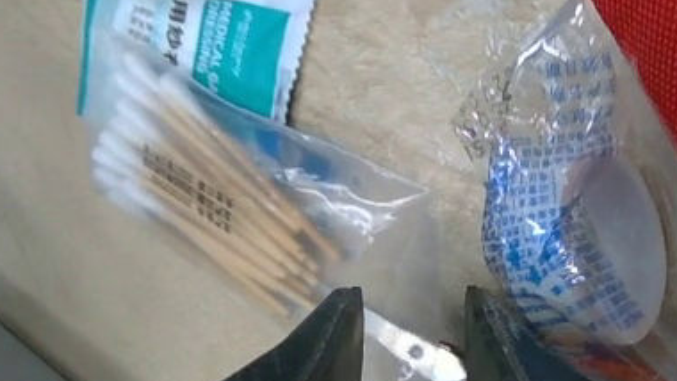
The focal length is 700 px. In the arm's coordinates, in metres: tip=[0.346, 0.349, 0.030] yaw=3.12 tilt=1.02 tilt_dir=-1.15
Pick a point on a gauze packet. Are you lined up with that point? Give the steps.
Gauze packet: pixel (230, 22)
Where the gripper would land if lowered vertically: (443, 297)
Gap right in the picture ≈ -0.063 m
Gap up in the picture ≈ 0.071 m
Picture right, in the arm's axes = (cos(yaw), sin(yaw)) = (cos(3.12), sin(3.12)) = (-1.000, 0.022)
Picture up, in the arm's axes = (-sin(yaw), cos(yaw)) = (-0.022, -1.000)
Move = gap right × picture right + gap up × picture up = -0.063 × (-1.000, 0.022) + 0.071 × (-0.022, -1.000) = (0.061, -0.072) m
New position = tip + move = (0.346, 0.349) + (0.061, -0.072) = (0.407, 0.277) m
Length of the move = √(0.061² + (-0.072)²) = 0.094 m
Lined up (within 0.02 m)? 0.094 ≥ 0.02, so no
